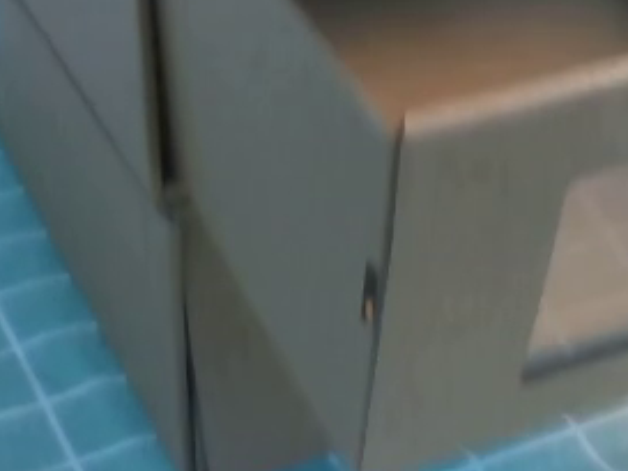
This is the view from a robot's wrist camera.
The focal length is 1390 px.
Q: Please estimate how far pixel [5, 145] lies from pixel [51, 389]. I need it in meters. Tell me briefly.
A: The real-world distance between pixel [5, 145] and pixel [51, 389] is approximately 0.166 m.
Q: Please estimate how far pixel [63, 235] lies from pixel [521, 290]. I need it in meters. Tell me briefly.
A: The real-world distance between pixel [63, 235] and pixel [521, 290] is approximately 0.335 m.
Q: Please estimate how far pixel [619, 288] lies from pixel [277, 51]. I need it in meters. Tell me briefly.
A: The real-world distance between pixel [619, 288] and pixel [277, 51] is approximately 0.123 m.
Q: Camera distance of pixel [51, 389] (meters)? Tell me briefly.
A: From where the picture was taken, pixel [51, 389] is about 0.579 m away.
